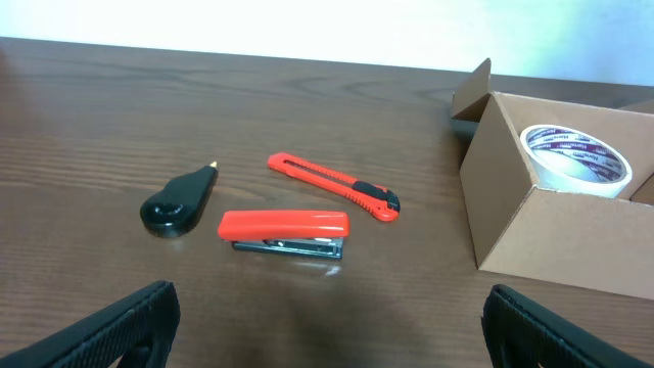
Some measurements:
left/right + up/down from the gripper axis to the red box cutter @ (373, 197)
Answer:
42 millimeters to the right, 79 millimeters down.
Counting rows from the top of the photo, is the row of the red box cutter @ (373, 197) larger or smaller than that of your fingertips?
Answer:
Smaller.
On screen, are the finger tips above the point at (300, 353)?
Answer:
Yes.
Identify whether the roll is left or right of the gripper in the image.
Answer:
Right.
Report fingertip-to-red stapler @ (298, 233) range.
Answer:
Approx. 162 millimeters.
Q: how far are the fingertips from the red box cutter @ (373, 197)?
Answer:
Approx. 229 millimeters.
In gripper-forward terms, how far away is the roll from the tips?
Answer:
Approx. 183 millimeters.
